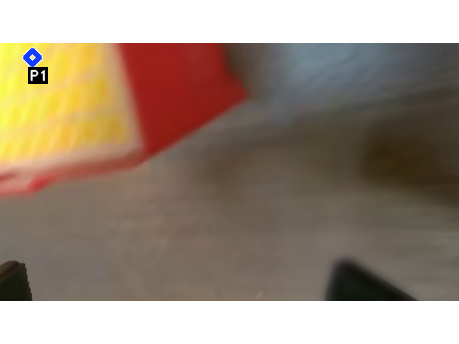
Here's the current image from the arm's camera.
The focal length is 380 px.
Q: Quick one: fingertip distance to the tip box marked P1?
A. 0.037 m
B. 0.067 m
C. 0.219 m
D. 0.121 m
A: B
